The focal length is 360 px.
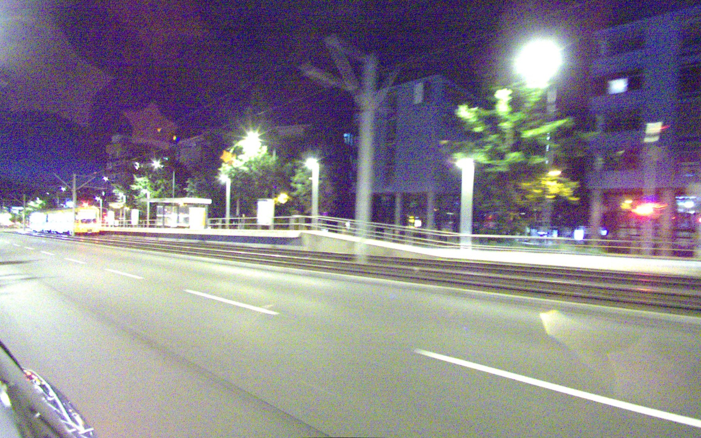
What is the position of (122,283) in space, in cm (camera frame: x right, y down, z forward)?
(-565, 162, 924)

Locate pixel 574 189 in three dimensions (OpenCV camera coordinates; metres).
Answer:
(14.27, -1.73, 22.64)

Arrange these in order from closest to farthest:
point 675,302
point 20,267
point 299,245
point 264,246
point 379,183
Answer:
1. point 675,302
2. point 20,267
3. point 299,245
4. point 264,246
5. point 379,183

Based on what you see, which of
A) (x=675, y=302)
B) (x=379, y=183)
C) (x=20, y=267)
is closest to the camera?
(x=675, y=302)

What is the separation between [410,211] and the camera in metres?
54.9

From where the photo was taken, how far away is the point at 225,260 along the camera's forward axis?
48.7 feet

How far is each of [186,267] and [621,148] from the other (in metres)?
36.1

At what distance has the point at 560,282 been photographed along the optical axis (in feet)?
29.5

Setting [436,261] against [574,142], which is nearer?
[436,261]

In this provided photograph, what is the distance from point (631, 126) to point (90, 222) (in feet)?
205

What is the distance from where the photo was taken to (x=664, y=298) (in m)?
6.91

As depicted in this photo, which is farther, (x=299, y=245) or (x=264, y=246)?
(x=264, y=246)

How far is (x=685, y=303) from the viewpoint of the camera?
18.5ft

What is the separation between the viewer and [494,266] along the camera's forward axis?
41.3ft

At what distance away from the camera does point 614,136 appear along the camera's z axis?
3232 cm

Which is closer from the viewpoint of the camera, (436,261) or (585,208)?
(436,261)

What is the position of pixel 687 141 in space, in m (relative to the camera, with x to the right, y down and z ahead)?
(27.11, -5.89, 28.86)

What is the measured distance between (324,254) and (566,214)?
34015mm

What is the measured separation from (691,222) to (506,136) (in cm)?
2192

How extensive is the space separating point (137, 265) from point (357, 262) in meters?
8.14

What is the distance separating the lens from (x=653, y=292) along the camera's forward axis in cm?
711

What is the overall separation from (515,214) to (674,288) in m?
18.6

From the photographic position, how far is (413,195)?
51.1m
